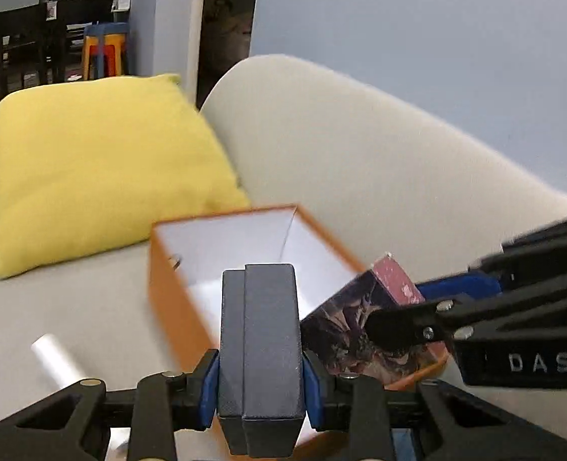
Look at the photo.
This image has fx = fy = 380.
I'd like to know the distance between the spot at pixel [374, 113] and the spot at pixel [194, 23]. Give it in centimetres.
Around 165.8 centimetres.
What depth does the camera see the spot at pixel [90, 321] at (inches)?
17.0 inches from the camera.
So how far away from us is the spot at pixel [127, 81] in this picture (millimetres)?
684 millimetres.
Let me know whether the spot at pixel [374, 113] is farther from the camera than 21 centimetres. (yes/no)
yes
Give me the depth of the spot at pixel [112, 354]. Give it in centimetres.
About 39.8 centimetres.
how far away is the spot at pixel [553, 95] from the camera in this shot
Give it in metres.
The spot at pixel [553, 95] sits about 0.390 metres away.
